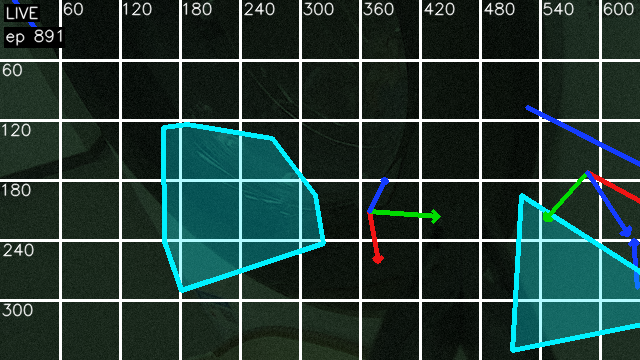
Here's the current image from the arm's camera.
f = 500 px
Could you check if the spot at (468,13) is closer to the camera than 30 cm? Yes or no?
yes
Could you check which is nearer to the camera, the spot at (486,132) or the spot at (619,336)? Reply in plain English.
It's the spot at (486,132).
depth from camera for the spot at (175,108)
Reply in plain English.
Estimated at 51.0 cm.
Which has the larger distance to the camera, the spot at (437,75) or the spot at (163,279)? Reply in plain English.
The farther one is the spot at (163,279).
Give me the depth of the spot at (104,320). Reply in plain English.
The spot at (104,320) sits about 94.0 cm away.
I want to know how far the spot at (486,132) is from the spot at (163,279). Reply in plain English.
I'd say 83.7 cm.
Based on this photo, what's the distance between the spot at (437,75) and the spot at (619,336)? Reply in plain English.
It comes to 23.2 cm.
